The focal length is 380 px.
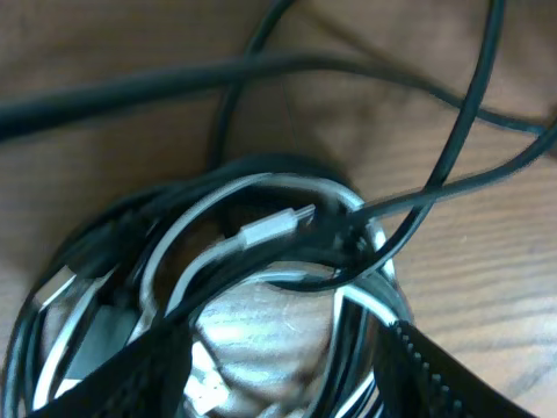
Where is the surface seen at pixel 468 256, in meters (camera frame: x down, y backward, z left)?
(0.020, -0.160, -0.081)

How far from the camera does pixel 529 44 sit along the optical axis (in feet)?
0.512

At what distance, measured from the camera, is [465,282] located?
0.161m

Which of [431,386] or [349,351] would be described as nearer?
[431,386]

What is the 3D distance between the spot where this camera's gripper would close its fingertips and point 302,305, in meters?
0.047

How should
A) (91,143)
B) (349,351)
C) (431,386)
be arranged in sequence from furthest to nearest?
(349,351) → (91,143) → (431,386)

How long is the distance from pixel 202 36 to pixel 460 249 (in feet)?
0.427

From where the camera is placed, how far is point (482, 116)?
0.154 meters

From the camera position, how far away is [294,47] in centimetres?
13.0

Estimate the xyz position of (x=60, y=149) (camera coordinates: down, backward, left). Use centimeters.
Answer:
(-1.8, -11.5, 6.6)

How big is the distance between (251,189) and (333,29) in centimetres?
6.5

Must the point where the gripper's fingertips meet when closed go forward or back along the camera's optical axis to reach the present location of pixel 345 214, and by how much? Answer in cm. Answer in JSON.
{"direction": "forward", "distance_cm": 3.2}

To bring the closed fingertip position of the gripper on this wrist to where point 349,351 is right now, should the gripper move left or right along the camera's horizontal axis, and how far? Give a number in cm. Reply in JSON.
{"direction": "right", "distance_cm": 2.7}

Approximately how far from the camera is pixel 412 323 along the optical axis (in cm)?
15.4

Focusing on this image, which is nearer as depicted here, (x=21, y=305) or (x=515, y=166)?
(x=21, y=305)

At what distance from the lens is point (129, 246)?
0.114 m

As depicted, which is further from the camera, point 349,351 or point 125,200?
point 349,351

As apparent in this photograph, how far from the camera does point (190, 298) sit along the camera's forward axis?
0.358 feet

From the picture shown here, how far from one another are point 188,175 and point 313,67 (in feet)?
0.190

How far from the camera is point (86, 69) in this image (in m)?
0.114

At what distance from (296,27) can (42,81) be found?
8.2 centimetres

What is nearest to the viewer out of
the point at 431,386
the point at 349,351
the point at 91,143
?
the point at 431,386

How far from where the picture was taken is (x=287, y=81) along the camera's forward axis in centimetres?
13.1

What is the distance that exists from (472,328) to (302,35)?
5.58 inches

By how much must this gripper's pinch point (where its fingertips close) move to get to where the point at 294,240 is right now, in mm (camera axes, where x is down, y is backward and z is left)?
(-24, -18, -4)

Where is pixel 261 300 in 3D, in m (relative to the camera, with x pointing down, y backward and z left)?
(0.033, -0.137, 0.006)

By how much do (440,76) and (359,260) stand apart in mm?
81
